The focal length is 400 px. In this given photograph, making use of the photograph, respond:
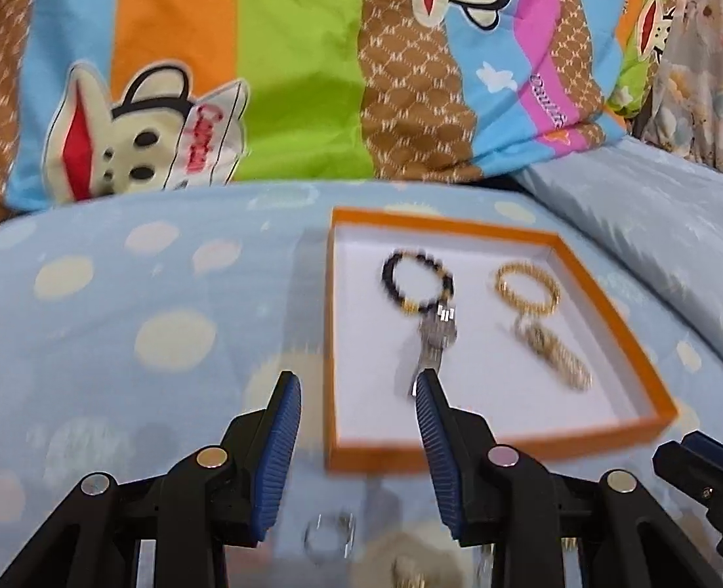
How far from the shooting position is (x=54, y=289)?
22.6 centimetres

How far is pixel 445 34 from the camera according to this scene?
17.86 inches

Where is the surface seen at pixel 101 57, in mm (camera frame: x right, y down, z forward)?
(-240, -215, 267)

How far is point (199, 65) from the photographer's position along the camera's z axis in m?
0.33

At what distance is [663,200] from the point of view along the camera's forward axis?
1.523ft

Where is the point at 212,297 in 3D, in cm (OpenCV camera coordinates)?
(-9.6, 0.3, 24.9)

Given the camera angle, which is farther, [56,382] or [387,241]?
[387,241]

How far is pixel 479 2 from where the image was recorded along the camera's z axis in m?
0.45

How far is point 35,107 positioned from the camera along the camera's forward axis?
0.27 m

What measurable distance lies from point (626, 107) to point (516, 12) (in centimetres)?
49.3

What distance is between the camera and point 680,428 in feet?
0.68

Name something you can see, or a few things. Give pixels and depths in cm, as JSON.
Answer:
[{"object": "striped monkey-print quilt", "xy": [290, 46], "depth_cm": 36.3}, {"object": "blue spotted bedding", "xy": [94, 321], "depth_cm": 21.3}, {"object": "orange tray", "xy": [553, 445], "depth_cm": 16.9}]

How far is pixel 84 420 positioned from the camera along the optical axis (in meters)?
0.16

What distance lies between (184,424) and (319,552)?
0.291 feet

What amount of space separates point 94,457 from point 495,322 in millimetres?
258

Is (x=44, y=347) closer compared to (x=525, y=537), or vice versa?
(x=525, y=537)

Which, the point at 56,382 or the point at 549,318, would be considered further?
the point at 549,318

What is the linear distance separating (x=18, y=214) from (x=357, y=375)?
365 millimetres
